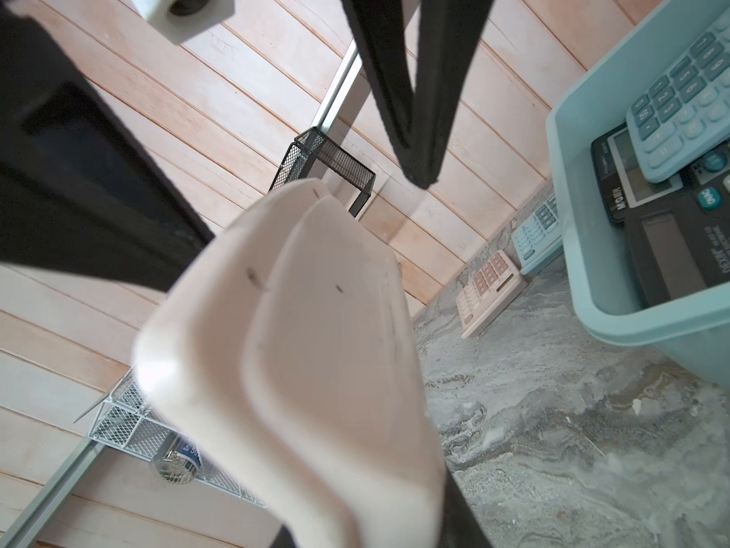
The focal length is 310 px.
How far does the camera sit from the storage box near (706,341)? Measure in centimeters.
The distance from the camera to the storage box near (706,341) is 14.3 cm.

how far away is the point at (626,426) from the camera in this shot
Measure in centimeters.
From the lens, the point at (626,426) is about 25.2 cm away.

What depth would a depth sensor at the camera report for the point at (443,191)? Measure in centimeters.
The z-distance from the camera to the point at (443,191) is 59.5 cm.

